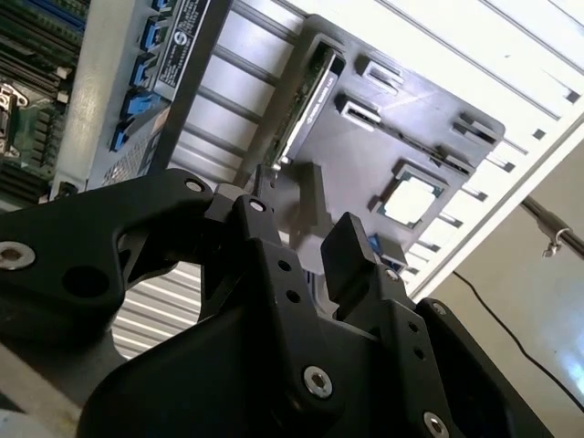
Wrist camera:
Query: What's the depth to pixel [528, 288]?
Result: The depth is 1684 millimeters.
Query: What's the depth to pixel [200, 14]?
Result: The depth is 286 millimeters.
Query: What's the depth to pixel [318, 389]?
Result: The depth is 61 millimeters.
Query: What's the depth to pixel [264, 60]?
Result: The depth is 321 millimeters.
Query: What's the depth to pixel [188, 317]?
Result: The depth is 493 millimeters.
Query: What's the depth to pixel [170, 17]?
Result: The depth is 278 millimeters.
